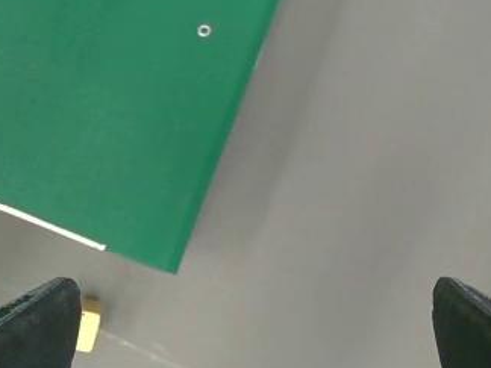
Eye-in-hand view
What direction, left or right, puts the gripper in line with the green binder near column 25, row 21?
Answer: Pretty sure it's left.
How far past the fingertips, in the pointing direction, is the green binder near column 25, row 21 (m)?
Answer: The green binder near column 25, row 21 is 0.167 m ahead.
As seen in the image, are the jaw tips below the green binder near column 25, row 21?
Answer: Yes.
